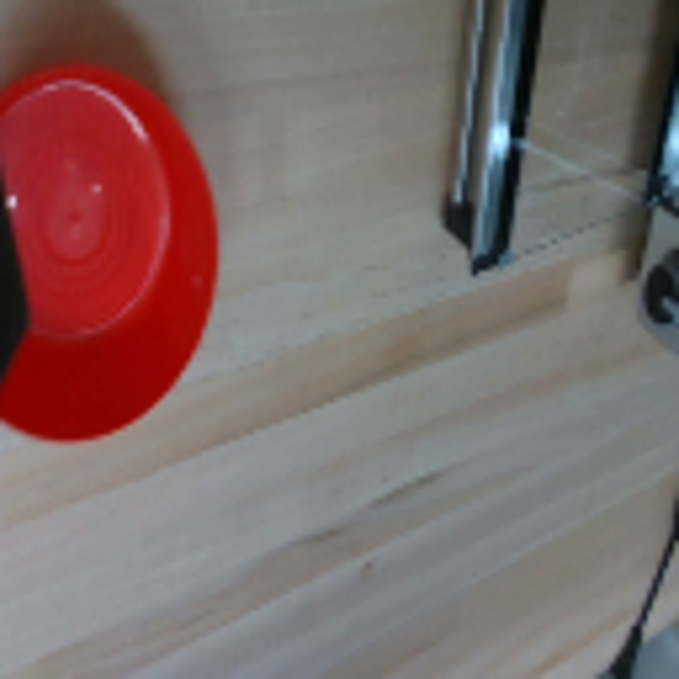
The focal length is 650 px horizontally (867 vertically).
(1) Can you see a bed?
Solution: no
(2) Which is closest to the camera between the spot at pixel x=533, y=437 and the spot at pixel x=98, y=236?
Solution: spot at pixel x=98, y=236
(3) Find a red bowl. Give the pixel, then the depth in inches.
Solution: x=92, y=251, 13.0 inches
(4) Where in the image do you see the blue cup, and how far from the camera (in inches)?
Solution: no blue cup in view
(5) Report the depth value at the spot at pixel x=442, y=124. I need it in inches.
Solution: 15.5
